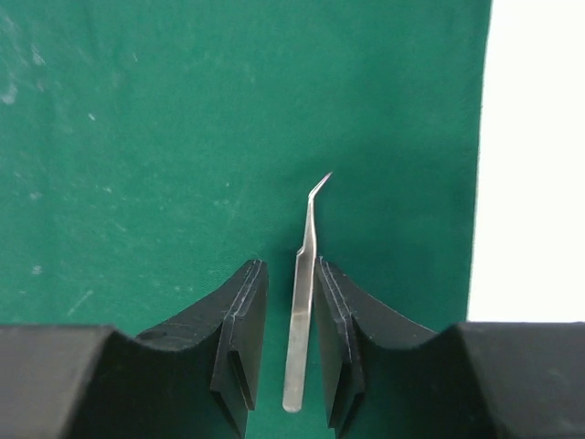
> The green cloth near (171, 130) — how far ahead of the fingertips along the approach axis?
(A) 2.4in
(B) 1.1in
A
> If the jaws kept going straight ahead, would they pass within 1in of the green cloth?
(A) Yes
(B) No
B
